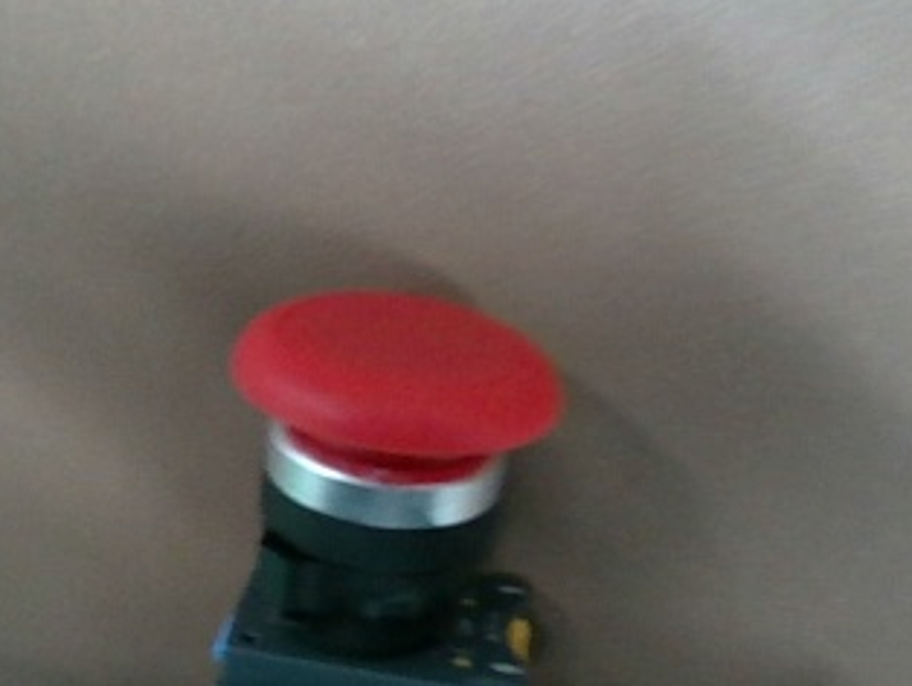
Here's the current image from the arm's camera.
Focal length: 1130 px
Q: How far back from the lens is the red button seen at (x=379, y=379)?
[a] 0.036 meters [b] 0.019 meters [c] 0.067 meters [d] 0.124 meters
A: d
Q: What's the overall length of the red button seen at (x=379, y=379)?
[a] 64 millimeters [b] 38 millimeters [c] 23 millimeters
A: b
